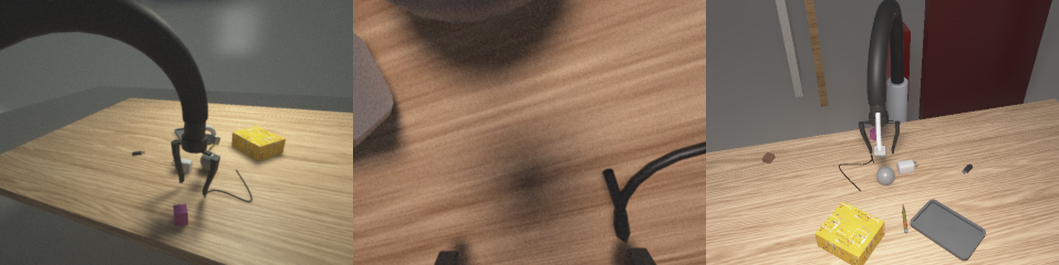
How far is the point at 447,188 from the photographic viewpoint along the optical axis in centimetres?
12.1

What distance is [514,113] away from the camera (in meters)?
0.106

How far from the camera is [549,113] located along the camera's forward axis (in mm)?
106

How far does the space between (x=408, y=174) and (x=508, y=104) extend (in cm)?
5.1

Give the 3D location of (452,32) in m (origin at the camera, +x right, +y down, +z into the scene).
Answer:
(-0.025, -0.031, 0.094)

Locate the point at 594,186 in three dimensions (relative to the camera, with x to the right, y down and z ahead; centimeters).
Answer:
(2.5, 2.1, 12.0)

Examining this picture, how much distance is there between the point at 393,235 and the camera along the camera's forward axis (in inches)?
5.20

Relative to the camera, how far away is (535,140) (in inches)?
4.37

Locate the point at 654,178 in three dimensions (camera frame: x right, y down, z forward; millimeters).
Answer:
(48, 18, 118)

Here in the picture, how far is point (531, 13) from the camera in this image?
9.2cm

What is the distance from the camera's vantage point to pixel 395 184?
0.120 m

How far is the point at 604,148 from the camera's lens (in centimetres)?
11.2

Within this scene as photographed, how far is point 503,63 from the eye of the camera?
9.9 centimetres
